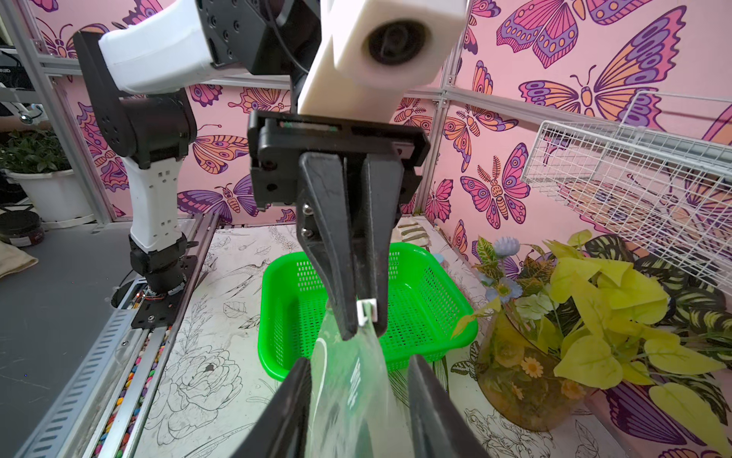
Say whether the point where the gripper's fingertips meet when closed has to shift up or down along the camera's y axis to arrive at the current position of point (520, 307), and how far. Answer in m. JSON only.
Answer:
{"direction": "down", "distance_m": 0.069}

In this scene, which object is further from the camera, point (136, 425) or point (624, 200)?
point (624, 200)

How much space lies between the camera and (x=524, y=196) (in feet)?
1.951

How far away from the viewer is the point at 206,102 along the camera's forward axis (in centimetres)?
70.5

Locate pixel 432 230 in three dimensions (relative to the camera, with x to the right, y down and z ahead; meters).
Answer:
(0.251, 0.018, 0.890)

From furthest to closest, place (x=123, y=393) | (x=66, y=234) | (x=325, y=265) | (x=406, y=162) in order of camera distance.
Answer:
(x=66, y=234), (x=123, y=393), (x=406, y=162), (x=325, y=265)

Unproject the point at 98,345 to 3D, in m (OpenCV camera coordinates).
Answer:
(-0.470, 0.203, 0.463)

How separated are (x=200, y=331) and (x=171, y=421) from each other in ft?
0.497

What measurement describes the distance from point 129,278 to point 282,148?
69.5 centimetres

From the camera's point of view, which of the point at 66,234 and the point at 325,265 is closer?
the point at 325,265

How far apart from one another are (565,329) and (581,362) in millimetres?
182

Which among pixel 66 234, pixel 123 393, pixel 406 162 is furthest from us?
pixel 66 234

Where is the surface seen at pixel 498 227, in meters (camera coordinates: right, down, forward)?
(0.363, 0.007, 0.671)

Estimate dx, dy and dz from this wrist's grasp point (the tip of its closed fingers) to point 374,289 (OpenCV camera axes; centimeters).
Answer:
(0.6, -2.3, 2.2)

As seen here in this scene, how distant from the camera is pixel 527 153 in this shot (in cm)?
58.4

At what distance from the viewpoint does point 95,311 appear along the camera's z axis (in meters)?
0.518

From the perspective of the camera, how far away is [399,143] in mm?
155

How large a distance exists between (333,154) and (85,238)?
3.038 ft

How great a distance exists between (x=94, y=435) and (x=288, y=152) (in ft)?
1.704

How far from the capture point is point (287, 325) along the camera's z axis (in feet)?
1.695

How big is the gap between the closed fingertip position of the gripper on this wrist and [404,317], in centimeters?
50.6

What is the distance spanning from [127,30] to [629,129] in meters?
0.646

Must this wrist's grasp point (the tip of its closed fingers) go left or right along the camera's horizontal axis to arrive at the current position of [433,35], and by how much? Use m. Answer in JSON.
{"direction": "right", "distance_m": 0.023}

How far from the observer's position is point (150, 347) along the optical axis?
0.473 metres

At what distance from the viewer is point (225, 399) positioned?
0.415 meters

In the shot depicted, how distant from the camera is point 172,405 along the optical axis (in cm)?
40.1

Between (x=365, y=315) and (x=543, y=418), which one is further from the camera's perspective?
(x=543, y=418)
